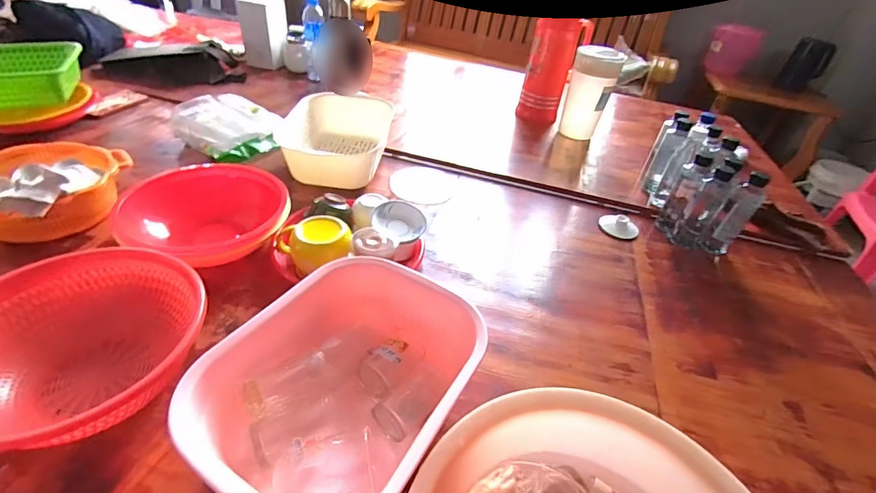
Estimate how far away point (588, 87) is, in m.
1.117
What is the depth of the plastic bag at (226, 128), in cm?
98.8
